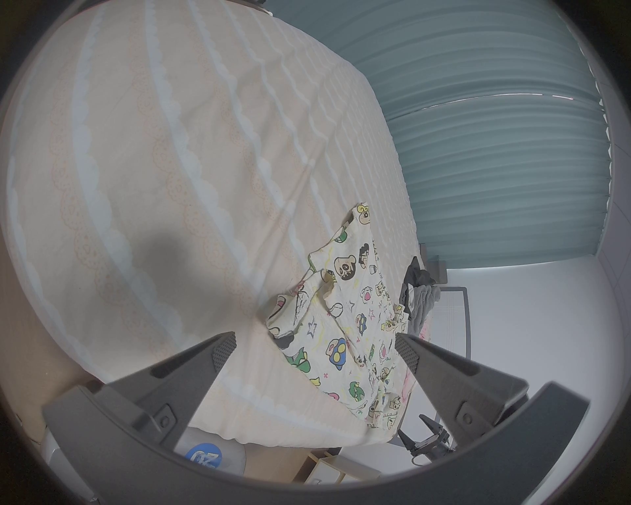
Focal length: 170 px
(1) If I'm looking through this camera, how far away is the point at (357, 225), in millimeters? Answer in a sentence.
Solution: Along the camera's viewing axis, the point at (357, 225) is 325 mm out.
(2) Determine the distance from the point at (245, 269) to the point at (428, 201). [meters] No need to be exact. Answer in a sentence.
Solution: The segment joining the point at (245, 269) and the point at (428, 201) has a length of 1.71 m.
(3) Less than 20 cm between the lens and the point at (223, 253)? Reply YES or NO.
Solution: YES
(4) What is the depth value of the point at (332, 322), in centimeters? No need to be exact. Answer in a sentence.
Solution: Measured from the camera, the point at (332, 322) is 22 cm away.
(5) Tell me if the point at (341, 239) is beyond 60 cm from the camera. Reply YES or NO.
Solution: NO
